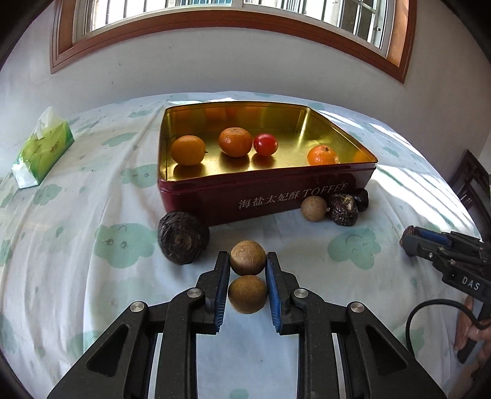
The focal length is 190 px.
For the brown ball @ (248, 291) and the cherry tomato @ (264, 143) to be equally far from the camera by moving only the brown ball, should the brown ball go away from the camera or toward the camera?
away from the camera

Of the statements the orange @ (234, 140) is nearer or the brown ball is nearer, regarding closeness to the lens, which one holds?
the brown ball is nearer

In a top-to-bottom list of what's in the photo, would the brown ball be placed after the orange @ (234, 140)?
yes

